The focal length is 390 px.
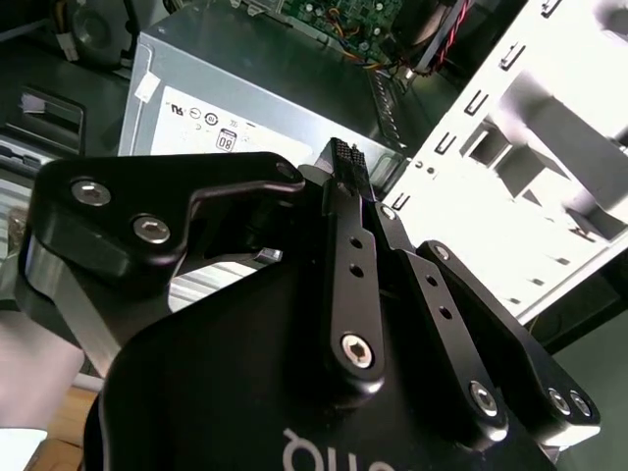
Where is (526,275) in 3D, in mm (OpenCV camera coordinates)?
(266, 51, 479)

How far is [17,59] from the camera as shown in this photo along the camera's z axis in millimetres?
288

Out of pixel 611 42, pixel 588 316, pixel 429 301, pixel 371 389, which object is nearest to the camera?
pixel 371 389

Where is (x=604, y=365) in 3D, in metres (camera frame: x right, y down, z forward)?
(1.272, 0.571, 1.668)

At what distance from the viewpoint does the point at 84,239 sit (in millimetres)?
71

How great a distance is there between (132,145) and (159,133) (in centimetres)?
1.7

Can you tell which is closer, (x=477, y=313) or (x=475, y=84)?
(x=477, y=313)

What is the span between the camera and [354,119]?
21.3 centimetres

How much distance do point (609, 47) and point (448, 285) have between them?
318 mm

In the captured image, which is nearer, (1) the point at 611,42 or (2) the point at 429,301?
(2) the point at 429,301

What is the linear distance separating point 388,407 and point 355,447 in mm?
12

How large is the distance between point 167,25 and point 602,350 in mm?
2103

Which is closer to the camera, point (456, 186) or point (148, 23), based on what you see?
point (148, 23)

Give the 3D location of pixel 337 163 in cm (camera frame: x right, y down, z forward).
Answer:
(1.0, -2.8, 15.2)

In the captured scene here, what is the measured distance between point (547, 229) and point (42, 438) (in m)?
0.575

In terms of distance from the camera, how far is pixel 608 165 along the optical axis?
9.99 inches

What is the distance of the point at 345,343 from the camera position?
0.069 m

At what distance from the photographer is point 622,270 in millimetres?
1552

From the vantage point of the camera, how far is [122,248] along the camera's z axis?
7.0cm

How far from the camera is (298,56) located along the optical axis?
255 mm

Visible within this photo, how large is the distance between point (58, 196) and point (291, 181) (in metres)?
0.062

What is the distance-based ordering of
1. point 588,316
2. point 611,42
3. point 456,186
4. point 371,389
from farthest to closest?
point 588,316 → point 456,186 → point 611,42 → point 371,389

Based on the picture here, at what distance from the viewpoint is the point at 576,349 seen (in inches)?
70.77
